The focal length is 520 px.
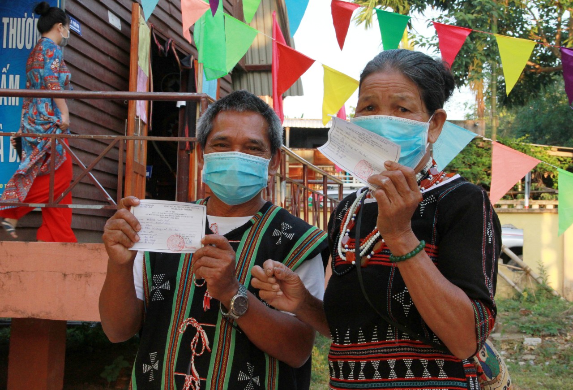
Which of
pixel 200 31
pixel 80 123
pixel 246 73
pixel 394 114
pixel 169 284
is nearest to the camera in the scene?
pixel 394 114

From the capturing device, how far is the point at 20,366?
405cm

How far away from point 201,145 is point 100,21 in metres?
4.66

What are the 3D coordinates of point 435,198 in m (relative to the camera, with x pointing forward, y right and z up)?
(1.47, 0.42, -0.01)

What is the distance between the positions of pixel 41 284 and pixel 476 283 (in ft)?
9.90

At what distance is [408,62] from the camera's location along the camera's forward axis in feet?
5.14

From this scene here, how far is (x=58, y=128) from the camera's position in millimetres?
4379

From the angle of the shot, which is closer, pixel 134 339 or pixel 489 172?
pixel 134 339

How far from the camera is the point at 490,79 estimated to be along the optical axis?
608 inches

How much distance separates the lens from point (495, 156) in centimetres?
452

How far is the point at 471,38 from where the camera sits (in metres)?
13.0

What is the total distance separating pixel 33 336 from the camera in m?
4.07

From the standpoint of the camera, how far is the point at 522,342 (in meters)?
7.71

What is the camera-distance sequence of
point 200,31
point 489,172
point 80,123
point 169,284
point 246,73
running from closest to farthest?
point 169,284, point 200,31, point 80,123, point 246,73, point 489,172

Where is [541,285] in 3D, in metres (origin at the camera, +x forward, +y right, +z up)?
(10.95, 5.33, -1.89)

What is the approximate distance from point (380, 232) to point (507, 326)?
820cm

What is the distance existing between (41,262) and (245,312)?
7.69ft

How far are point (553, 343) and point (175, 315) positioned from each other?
747cm

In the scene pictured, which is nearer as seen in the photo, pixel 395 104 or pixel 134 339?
pixel 395 104

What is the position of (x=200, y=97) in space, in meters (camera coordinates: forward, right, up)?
(3.64, -0.60, 0.67)

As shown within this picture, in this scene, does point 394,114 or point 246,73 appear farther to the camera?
point 246,73

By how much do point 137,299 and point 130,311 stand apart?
6cm

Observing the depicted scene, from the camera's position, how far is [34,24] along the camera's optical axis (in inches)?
206
